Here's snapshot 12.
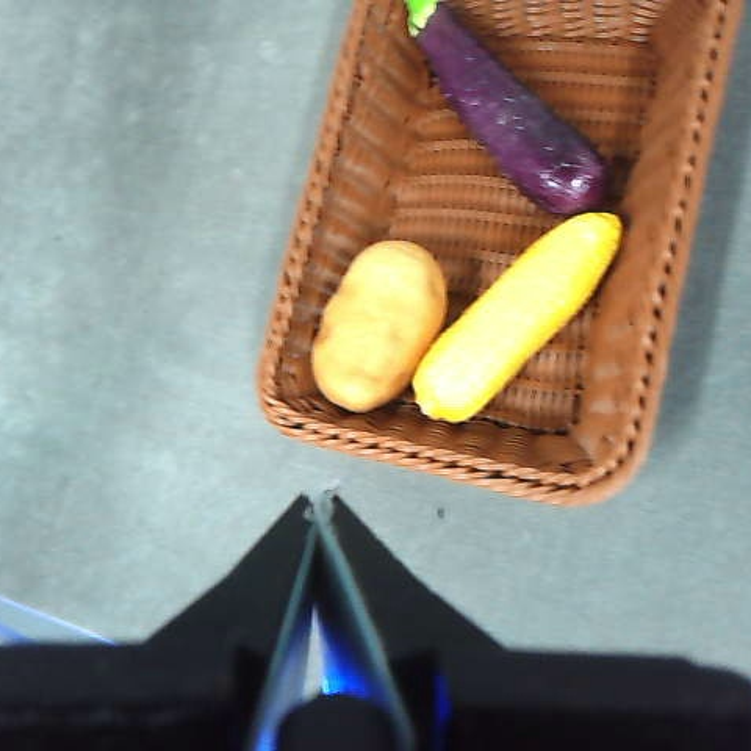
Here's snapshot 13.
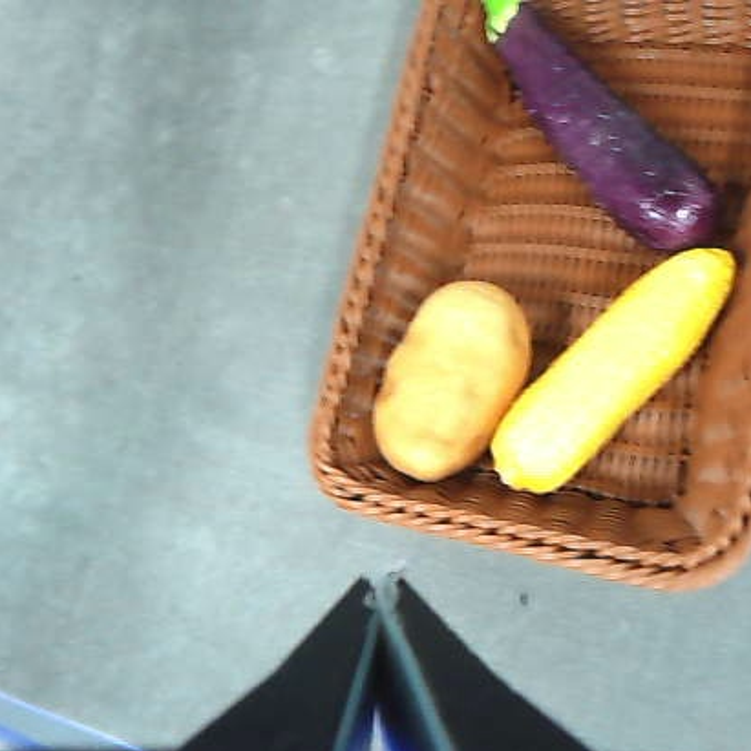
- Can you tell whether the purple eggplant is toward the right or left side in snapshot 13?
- right
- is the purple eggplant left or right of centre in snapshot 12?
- right
